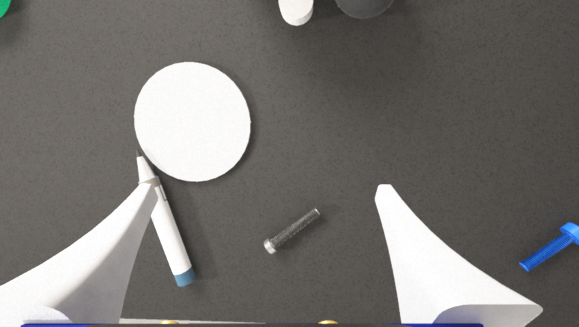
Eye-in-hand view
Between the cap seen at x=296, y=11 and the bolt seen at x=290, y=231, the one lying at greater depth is the bolt.
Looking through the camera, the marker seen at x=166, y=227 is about 23.8 centimetres away.
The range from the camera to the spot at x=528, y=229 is 23.3 centimetres.
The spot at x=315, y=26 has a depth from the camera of 21.8 centimetres.
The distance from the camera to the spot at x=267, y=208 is 24.4 centimetres.
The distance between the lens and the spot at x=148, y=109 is 23.3 centimetres.
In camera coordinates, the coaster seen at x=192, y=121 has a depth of 23.2 centimetres.
